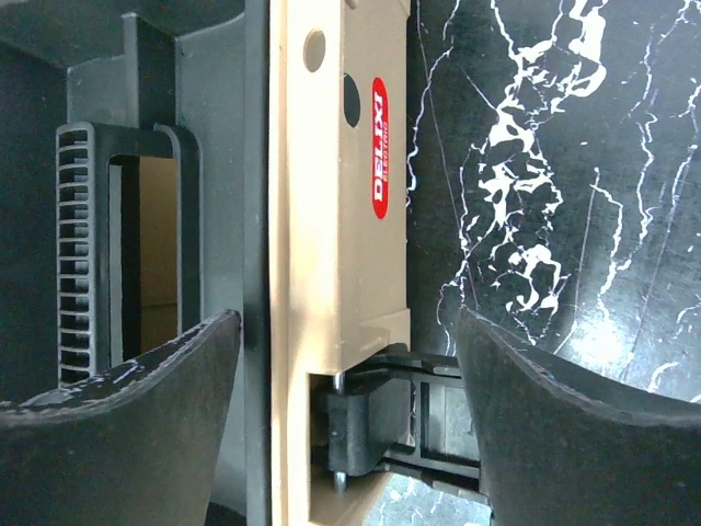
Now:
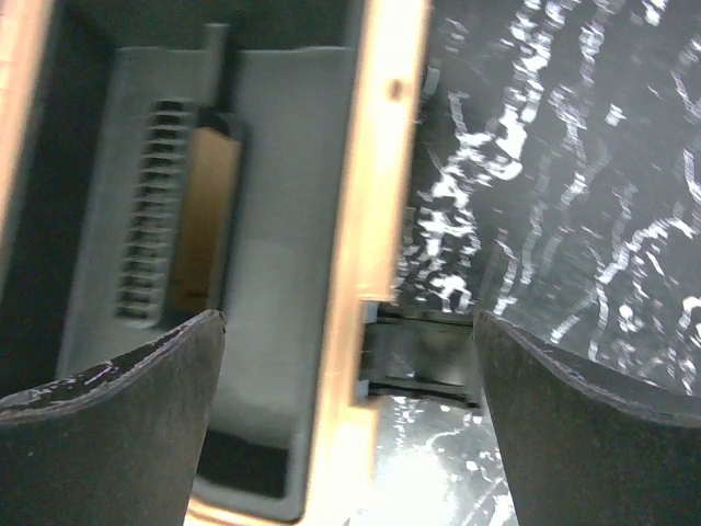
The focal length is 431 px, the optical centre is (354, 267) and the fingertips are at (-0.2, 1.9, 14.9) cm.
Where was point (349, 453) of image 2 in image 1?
out of view
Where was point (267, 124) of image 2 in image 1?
[212, 123]
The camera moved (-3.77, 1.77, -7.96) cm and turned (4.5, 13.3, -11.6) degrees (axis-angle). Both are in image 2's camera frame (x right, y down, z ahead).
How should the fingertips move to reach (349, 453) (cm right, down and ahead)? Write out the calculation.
Match in image 1: out of view, so can't triangulate
Depth: about 19.2 cm
Right of the camera = (x - centre x) * depth / focal length = (349 - 354) * 19.2 / 431 = -0.2 cm
Down from the camera = (y - centre y) * depth / focal length = (453 - 267) * 19.2 / 431 = 8.3 cm
Offset = (right, down, depth) - fingertips = (-0.2, 8.3, 19.2) - (-0.2, 1.9, 14.9) = (0.0, 6.4, 4.3) cm
Between the fingers? no
